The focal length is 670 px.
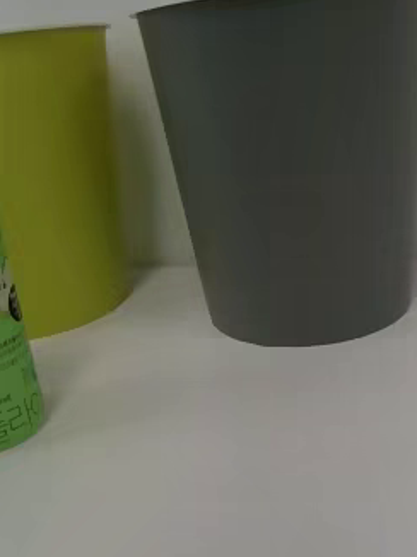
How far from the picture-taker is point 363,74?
1.302 ft

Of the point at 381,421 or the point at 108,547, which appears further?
the point at 381,421

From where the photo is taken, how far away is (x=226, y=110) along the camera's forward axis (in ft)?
1.346

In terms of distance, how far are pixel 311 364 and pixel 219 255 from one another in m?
0.099

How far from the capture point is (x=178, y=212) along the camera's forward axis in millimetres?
659

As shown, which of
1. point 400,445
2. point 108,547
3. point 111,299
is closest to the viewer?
point 108,547

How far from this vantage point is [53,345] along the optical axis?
528 mm

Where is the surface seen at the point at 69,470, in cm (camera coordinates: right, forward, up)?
(-7.4, 36.1, -10.3)

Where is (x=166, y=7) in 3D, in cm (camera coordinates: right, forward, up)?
(-2.5, 40.1, 16.1)

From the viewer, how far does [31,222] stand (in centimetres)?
51.2

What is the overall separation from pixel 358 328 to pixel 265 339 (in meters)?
0.065

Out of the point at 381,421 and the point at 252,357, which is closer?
the point at 381,421

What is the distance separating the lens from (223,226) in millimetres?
453

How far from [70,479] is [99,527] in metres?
0.046

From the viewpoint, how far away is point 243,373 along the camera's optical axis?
44.0cm

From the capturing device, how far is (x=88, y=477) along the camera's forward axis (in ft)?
1.158

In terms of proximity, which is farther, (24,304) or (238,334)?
(24,304)

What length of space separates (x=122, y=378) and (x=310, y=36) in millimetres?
248

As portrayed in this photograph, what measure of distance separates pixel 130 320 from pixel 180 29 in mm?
245

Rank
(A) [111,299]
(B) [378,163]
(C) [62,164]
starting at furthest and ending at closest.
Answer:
(A) [111,299]
(C) [62,164]
(B) [378,163]

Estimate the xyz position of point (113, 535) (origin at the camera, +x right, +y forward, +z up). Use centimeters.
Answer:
(-4.3, 30.6, -11.8)

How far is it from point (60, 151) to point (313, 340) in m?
0.234

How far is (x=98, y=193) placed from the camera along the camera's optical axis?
0.547 m
